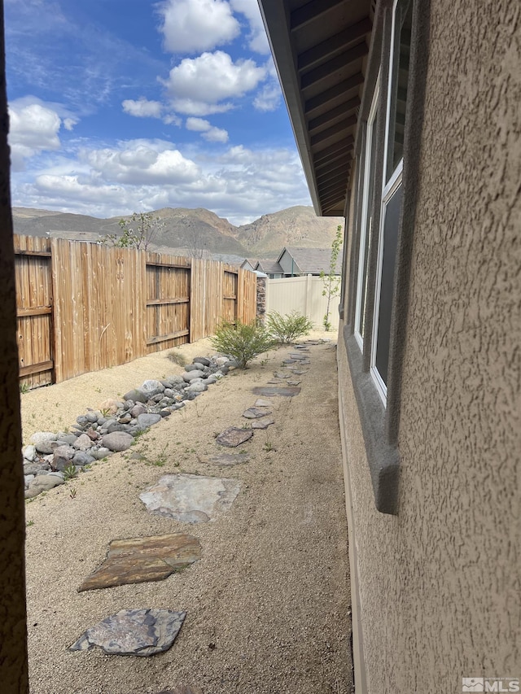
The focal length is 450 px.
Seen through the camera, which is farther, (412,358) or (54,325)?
(54,325)

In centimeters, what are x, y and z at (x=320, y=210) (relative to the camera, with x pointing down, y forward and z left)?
(-252, 823, -110)

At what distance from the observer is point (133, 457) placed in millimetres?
4332

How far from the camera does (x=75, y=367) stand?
652 cm

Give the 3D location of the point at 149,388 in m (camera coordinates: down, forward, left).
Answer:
(0.63, 6.76, 1.68)

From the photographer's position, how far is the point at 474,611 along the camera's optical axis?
59 cm

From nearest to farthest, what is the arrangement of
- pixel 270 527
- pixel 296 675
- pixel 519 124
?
pixel 519 124 < pixel 296 675 < pixel 270 527

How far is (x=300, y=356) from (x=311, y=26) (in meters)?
7.49

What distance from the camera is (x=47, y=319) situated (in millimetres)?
6008

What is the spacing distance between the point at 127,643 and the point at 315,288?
14949 millimetres

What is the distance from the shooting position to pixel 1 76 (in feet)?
1.58

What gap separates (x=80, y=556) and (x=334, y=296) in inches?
557

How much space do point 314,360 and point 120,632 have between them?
7.35 meters

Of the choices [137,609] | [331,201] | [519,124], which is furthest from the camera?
[331,201]

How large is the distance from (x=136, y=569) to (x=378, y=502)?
1.99 m

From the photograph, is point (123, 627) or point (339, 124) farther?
point (339, 124)

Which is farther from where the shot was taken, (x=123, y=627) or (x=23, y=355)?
(x=23, y=355)

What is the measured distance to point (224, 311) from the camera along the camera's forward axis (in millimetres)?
12234

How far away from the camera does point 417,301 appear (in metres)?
1.05

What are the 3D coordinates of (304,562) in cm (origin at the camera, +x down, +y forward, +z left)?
(129, 267, -27)

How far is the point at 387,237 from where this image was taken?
2070mm

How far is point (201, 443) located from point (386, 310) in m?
3.09

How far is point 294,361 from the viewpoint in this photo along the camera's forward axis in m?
9.16
